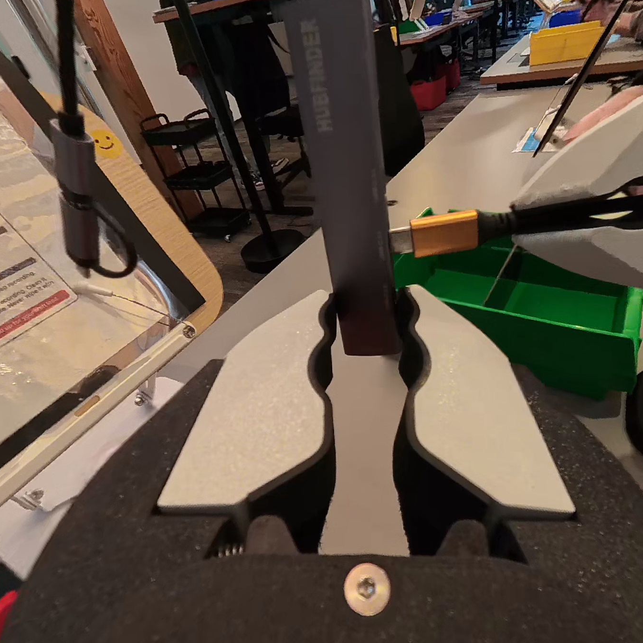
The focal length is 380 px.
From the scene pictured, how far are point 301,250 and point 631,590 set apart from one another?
754 millimetres

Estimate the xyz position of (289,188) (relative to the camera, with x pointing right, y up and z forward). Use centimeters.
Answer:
(-22.0, 109.0, 319.2)

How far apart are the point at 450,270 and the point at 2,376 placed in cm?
54.0

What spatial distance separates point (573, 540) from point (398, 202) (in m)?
0.946

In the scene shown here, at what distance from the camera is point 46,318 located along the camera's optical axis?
0.329 meters

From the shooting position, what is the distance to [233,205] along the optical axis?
3214 mm

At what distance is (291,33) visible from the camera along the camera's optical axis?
3.70 inches

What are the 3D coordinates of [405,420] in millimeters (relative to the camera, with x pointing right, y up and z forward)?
(18, -20, 78)

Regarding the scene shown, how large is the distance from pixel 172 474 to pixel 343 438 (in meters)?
0.358

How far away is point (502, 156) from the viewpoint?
1010 millimetres

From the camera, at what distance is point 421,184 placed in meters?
0.980

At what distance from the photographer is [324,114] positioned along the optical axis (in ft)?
0.330

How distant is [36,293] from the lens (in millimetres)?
327

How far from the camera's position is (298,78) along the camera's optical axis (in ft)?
0.323

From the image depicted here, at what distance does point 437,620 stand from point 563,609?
0.052ft

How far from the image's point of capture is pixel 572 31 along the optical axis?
4.680ft

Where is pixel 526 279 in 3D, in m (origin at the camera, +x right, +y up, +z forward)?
(0.306, 0.064, 0.529)
